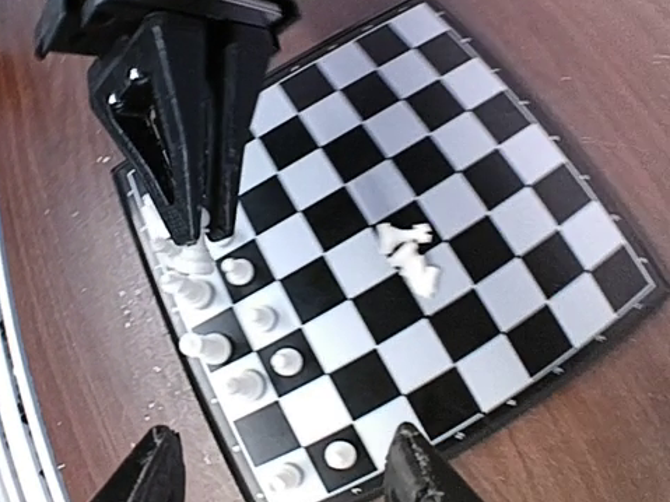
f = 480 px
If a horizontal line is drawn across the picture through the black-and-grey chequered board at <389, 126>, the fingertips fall below it.
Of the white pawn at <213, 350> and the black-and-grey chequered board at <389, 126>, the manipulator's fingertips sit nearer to the white pawn.
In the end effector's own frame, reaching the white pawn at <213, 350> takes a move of 1.5 inches left, 4.1 inches down and 5.8 inches forward.
